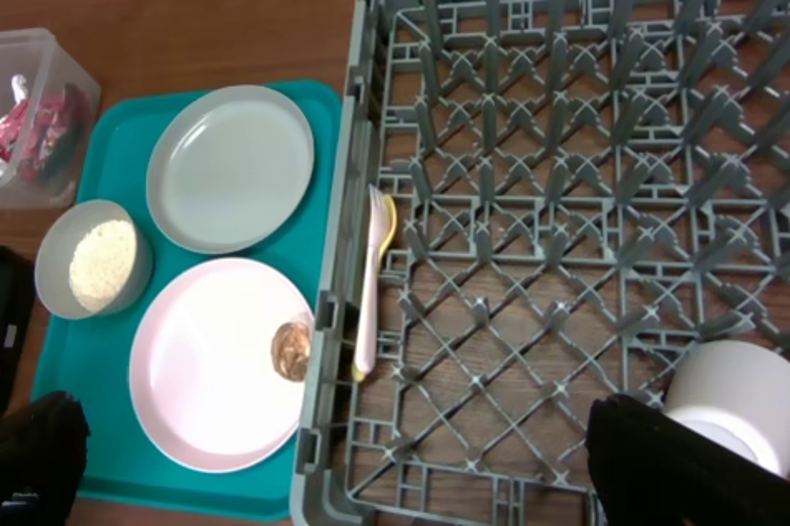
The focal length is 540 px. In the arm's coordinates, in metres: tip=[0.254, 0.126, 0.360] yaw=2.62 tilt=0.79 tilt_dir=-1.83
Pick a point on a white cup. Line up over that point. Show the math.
White cup: pixel (739, 402)
Spot straight below the gripper: (453, 410)
Gap right in the picture ≈ 0.157 m
Gap up in the picture ≈ 0.005 m
Picture right, in the arm's axes = (cos(yaw), sin(yaw)) = (cos(2.62), sin(2.62)) = (-0.867, 0.498)
Picture up, in the arm's axes = (-sin(yaw), cos(yaw)) = (-0.498, -0.867)
Move = gap right × picture right + gap up × picture up = 0.157 × (-0.867, 0.498) + 0.005 × (-0.498, -0.867) = (-0.139, 0.074) m
Target = tip + move = (0.254, 0.126) + (-0.139, 0.074) = (0.115, 0.200) m
Length of the move = √((-0.139)² + 0.074²) = 0.157 m
Already lined up (within 0.02 m)? 0.157 ≥ 0.02, so no
